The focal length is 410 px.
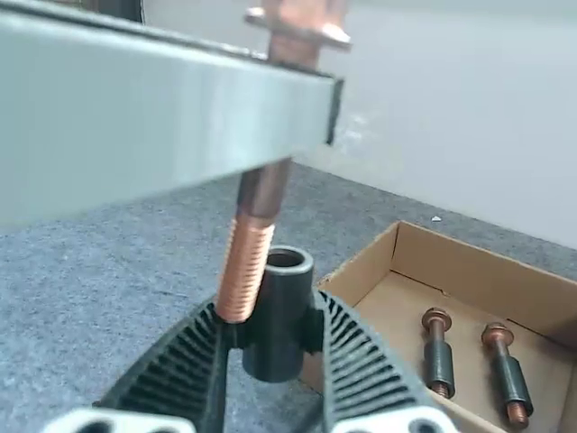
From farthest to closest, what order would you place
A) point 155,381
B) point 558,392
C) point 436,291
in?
point 436,291, point 558,392, point 155,381

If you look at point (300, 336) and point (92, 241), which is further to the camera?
point (92, 241)

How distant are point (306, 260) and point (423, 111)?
1.277 ft

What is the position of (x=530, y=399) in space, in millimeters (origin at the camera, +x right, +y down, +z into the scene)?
(138, 109, 243)

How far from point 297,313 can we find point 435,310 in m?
0.217

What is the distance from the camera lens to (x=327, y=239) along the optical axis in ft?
1.376

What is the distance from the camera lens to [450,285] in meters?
0.339

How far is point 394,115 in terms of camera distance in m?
0.478

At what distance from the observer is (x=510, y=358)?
0.269m

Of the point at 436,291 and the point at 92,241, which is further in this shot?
the point at 92,241

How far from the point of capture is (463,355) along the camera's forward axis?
0.946 ft

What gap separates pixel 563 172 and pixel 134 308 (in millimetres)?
410

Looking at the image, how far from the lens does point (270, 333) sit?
0.371 ft

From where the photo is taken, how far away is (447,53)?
0.418 m

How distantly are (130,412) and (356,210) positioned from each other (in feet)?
1.358

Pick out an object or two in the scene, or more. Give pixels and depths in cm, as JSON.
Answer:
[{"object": "sleeve", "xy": [279, 307], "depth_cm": 11.0}]

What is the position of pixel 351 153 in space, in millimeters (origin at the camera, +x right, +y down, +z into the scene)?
(69, -83, 533)

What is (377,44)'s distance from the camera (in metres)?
0.457
